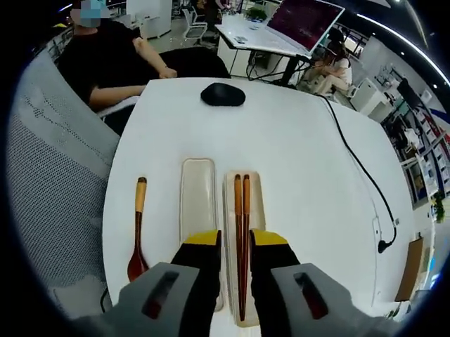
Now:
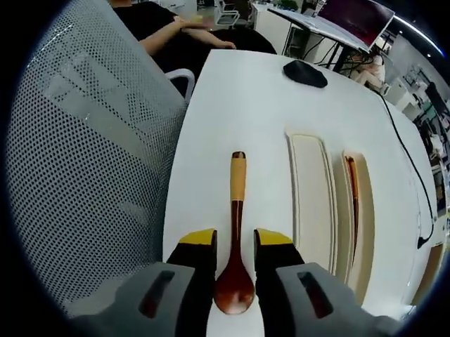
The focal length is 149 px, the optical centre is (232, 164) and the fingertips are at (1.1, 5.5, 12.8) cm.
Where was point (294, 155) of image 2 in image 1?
[183, 177]
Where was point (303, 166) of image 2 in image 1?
[190, 187]
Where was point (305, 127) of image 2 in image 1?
[207, 150]
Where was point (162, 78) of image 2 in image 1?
[92, 117]
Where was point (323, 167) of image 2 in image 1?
[210, 186]
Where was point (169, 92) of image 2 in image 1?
[100, 130]
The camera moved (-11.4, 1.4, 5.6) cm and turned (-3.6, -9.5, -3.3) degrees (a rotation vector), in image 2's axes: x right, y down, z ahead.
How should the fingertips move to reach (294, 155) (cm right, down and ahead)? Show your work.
Same point in image 1: (183, 177)
Lens distortion: too large to triangulate
Depth by eye ≈ 17.1 cm
Right of the camera ≈ 7.6 cm
Down from the camera ≈ -1.1 cm
Offset = (right, down, depth) − fingertips = (7.6, -1.1, 17.1) − (1.1, 5.5, 12.8) = (6.5, -6.6, 4.3) cm
If I closed now, would that point be between the fingertips? no
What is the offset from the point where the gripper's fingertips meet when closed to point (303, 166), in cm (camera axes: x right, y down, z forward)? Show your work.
Same point in image 1: (190, 187)
Lens distortion: too large to triangulate
Depth by eye ≈ 16.5 cm
Right of the camera ≈ 8.5 cm
Down from the camera ≈ 0.3 cm
Offset = (right, down, depth) − fingertips = (8.5, 0.3, 16.5) − (1.1, 5.5, 12.8) = (7.4, -5.2, 3.7) cm
If I closed now, would that point be between the fingertips? no
